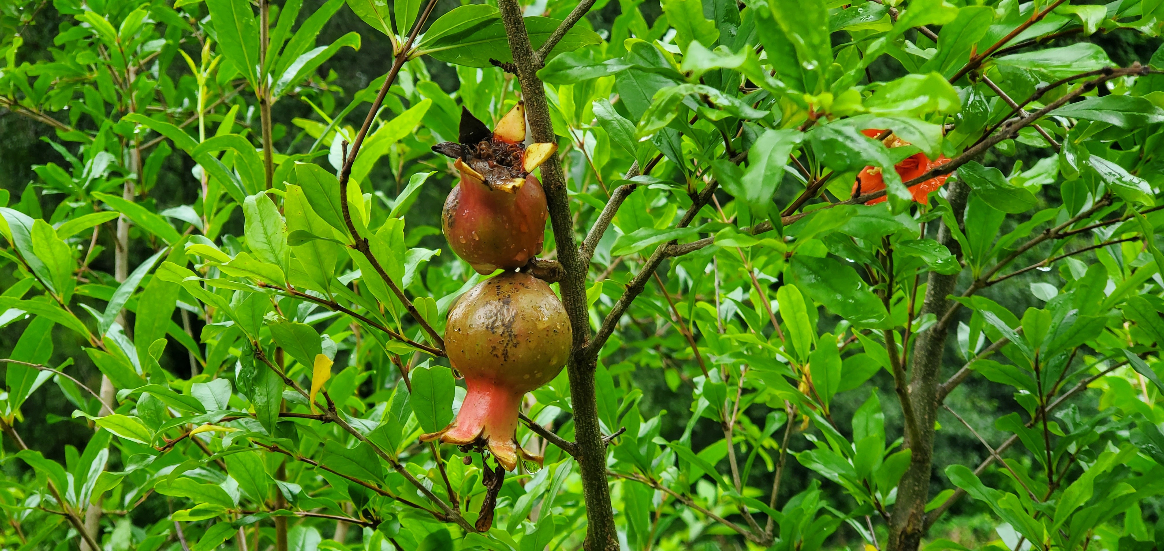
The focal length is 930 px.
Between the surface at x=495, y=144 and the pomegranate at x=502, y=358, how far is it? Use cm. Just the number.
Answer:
10.1
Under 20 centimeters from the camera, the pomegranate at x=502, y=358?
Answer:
no
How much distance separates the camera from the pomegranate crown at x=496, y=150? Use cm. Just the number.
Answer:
43.5
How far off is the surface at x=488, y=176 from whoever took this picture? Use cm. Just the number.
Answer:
42.0
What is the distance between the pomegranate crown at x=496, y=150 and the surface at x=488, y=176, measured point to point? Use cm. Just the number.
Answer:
2.1
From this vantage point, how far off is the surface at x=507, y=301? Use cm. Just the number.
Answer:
42.8
